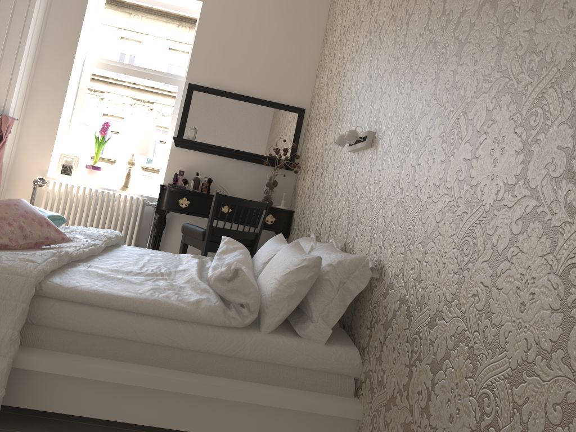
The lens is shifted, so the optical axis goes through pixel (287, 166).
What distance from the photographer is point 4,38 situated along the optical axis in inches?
150

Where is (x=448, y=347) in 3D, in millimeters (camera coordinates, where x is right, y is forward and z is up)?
(378, 1169, -427)

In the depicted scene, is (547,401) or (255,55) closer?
(547,401)

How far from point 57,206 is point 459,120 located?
3.59 m

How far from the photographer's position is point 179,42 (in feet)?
15.3

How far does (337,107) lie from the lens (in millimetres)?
3154

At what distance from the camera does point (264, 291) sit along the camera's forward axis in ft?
6.02

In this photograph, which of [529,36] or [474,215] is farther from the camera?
[474,215]

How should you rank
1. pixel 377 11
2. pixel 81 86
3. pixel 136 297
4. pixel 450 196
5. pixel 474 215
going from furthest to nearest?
pixel 81 86 > pixel 377 11 > pixel 136 297 > pixel 450 196 > pixel 474 215

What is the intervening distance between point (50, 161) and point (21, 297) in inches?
117

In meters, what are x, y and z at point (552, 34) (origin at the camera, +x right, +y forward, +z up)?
(0.54, 1.02, 0.27)

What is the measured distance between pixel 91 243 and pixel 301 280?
1.01m

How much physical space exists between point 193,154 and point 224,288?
9.05 feet

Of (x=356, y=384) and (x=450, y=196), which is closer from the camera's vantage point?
(x=450, y=196)

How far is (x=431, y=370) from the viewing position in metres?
1.23

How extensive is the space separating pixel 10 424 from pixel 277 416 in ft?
2.85

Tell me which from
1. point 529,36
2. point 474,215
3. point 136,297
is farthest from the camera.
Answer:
point 136,297

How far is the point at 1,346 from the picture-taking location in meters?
1.45

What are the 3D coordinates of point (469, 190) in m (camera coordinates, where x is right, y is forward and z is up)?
(0.45, 1.23, -0.06)

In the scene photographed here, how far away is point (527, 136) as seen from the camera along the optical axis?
1028mm

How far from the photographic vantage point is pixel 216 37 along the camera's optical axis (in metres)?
4.42

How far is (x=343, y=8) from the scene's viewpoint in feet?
12.2

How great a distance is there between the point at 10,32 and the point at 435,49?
11.5 feet
